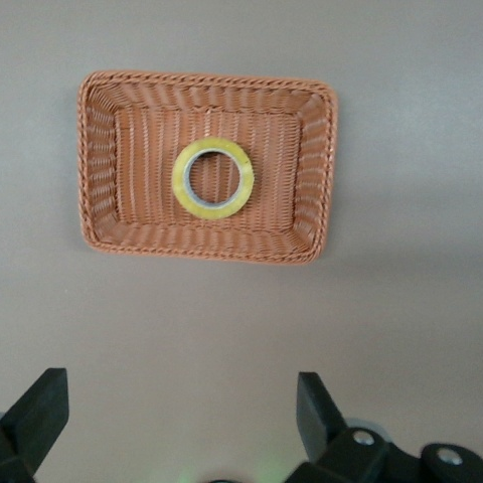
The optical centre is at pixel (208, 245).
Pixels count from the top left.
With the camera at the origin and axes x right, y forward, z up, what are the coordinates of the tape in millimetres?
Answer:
7, 587, 101
